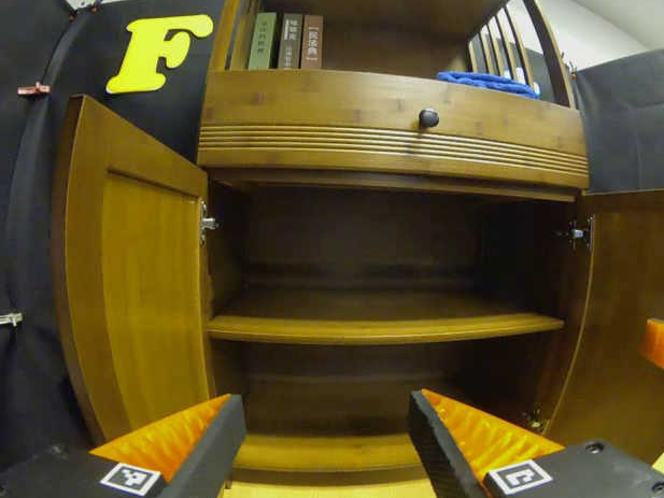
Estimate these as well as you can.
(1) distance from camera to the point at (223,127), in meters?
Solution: approx. 0.383 meters
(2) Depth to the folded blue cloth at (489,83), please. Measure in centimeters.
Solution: approx. 47.9 centimeters
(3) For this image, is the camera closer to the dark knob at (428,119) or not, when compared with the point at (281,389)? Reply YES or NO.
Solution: YES
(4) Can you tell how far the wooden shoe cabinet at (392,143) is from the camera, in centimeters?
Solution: approx. 39.9 centimeters
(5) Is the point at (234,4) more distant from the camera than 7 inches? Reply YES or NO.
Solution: YES
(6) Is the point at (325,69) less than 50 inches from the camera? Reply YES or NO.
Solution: YES
